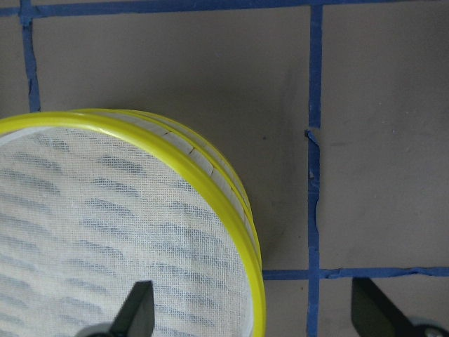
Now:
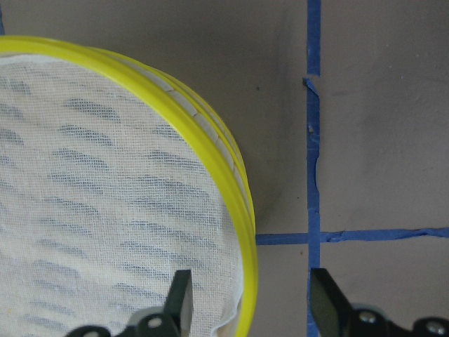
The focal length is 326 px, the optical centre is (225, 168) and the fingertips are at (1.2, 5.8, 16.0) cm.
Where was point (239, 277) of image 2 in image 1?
[247, 315]
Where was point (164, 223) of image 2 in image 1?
[181, 266]
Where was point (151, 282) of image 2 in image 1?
[167, 319]
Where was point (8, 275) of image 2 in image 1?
[37, 310]
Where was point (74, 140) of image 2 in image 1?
[104, 192]
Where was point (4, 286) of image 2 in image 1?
[32, 320]
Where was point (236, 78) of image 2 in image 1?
[245, 129]
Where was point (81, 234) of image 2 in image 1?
[106, 274]
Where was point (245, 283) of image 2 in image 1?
[254, 320]
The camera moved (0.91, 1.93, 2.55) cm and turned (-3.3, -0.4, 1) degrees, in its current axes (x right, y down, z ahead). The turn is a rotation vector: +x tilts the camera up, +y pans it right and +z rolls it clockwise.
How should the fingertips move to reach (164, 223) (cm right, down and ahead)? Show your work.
Same point in image 1: (181, 266)
Lens distortion: small
Without the rotation = (181, 266) rotated by (3.3, 0.4, -1) degrees = (186, 246)
Disparity in y = 246 − 223 = 23 px
Pixels from centre = 246 − 168 = 78 px
Depth = (focal length × move down − pixels from centre × move ahead) ÷ disparity = (326 × 1.93 − 78 × 2.55) ÷ 23 = (629.18 − 198.9) ÷ 23 = 430.28 ÷ 23 = 18.7 cm
Right of the camera = (x − centre x) × depth ÷ focal length = (164 − 225) × 18.7 ÷ 326 = -3.5 cm
Down from the camera = (y − centre y) × depth ÷ focal length = (223 − 168) × 18.7 ÷ 326 = 3.2 cm
From the fingertips = (right, down, depth) − fingertips = (-3.5, 3.2, 18.7) − (1.2, 5.8, 16.0) = (-4.7, -2.6, 2.7) cm
Between the fingers? no
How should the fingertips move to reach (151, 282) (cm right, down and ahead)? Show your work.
Same point in image 1: (167, 319)
Lens distortion: small
Without the rotation = (167, 319) rotated by (3.3, 0.4, -1) degrees = (173, 298)
Disparity in x = 173 − 151 = 22 px
Pixels from centre = 173 − 225 = -52 px
Depth = (focal length × move right − pixels from centre × move ahead) ÷ disparity = (326 × 0.91 − (-52) × 2.55) ÷ 22 = (296.66 − (-132.6)) ÷ 22 = 429.26 ÷ 22 = 19.5 cm
Right of the camera = (x − centre x) × depth ÷ focal length = (151 − 225) × 19.5 ÷ 326 = -4.4 cm
Down from the camera = (y − centre y) × depth ÷ focal length = (282 − 168) × 19.5 ÷ 326 = 6.8 cm
From the fingertips = (right, down, depth) − fingertips = (-4.4, 6.8, 19.5) − (1.2, 5.8, 16.0) = (-5.6, 1.0, 3.5) cm
Between the fingers? no
